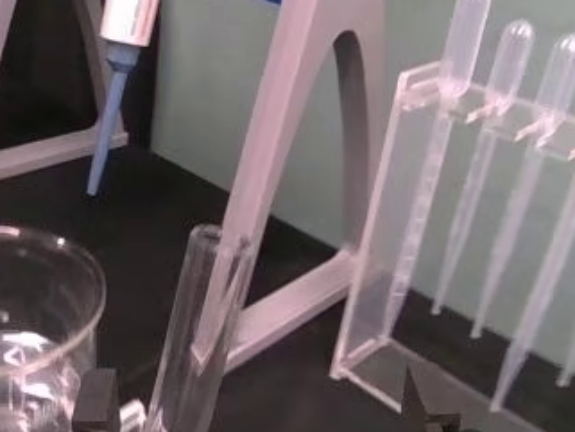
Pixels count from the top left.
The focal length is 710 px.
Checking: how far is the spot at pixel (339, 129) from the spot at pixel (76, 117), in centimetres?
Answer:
Approx. 33.7 cm.
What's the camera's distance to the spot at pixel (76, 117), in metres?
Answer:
Approx. 0.693 m.
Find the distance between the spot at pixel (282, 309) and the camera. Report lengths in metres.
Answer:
Approx. 0.457 m.
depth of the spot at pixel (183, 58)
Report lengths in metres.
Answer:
Approx. 1.001 m.
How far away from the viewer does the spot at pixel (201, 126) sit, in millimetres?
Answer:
Approx. 1035 mm.
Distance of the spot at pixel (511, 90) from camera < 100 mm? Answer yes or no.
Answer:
No.
